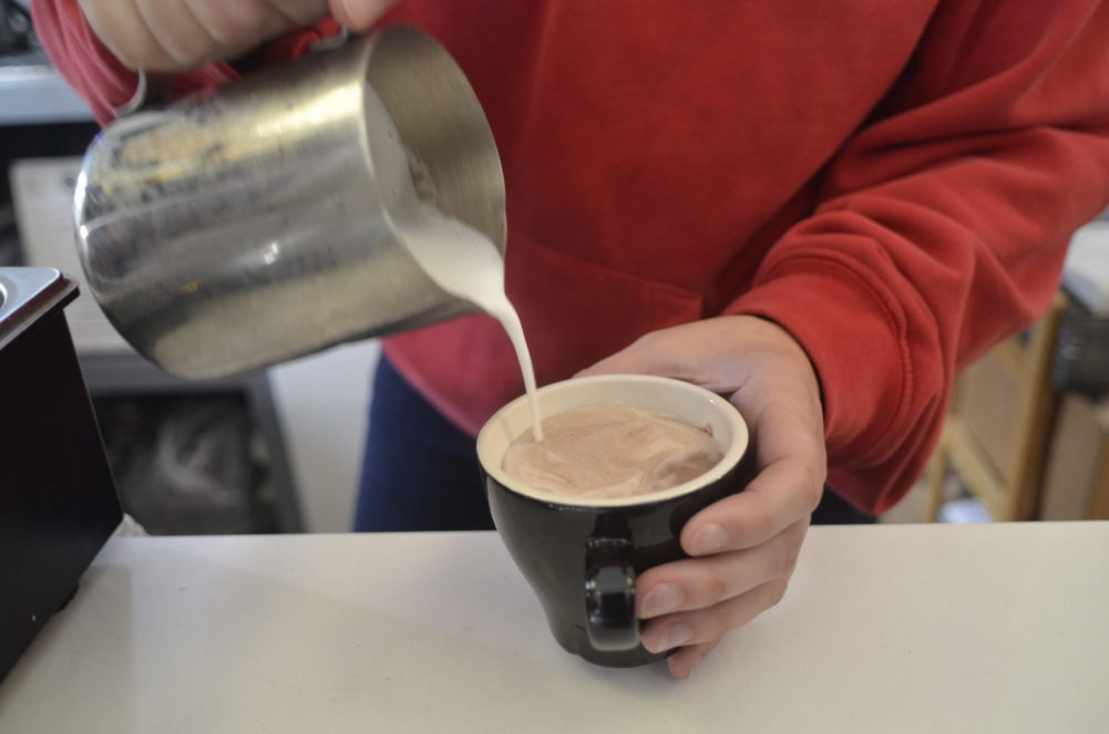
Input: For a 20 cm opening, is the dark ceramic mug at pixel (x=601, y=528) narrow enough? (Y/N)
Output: Y
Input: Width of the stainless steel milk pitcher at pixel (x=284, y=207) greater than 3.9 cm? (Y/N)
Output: Y
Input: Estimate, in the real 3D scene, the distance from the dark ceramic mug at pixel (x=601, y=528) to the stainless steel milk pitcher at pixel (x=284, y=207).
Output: 13.5 cm
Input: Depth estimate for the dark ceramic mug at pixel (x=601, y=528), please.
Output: 45.2 cm
